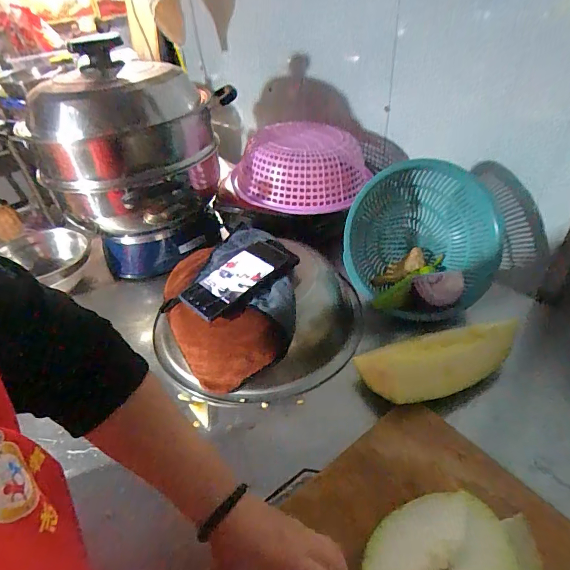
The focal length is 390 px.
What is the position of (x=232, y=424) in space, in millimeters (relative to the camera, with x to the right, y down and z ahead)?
(-75, 200, 559)

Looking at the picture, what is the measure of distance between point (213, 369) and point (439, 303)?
0.377 m

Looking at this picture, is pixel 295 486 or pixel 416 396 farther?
pixel 416 396

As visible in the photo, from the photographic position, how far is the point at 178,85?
71.5cm

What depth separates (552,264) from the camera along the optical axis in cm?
68.5

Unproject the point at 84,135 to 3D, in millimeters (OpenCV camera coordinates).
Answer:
(-357, -267, 694)

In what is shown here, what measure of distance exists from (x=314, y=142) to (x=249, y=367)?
0.465m

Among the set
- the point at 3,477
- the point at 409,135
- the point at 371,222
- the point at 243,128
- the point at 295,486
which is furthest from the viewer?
the point at 243,128

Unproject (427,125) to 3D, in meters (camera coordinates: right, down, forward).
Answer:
(0.421, -0.474, 1.156)

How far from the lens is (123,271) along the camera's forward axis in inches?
33.02

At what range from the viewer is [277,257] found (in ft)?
2.101

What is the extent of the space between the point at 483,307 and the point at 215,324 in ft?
1.640

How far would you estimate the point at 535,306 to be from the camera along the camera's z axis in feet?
2.298

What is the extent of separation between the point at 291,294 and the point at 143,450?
0.971ft

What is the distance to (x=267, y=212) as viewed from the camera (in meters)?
0.772

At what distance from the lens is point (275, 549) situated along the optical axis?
0.344 metres

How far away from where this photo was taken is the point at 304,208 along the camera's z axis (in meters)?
0.760

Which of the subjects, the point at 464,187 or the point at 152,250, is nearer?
the point at 464,187

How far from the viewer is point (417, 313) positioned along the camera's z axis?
651 mm

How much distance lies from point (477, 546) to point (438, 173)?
0.550 meters

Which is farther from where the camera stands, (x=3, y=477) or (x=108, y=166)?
(x=108, y=166)

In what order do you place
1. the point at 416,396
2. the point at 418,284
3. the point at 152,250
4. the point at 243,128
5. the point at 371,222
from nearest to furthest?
the point at 416,396
the point at 418,284
the point at 371,222
the point at 152,250
the point at 243,128

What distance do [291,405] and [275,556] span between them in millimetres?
237
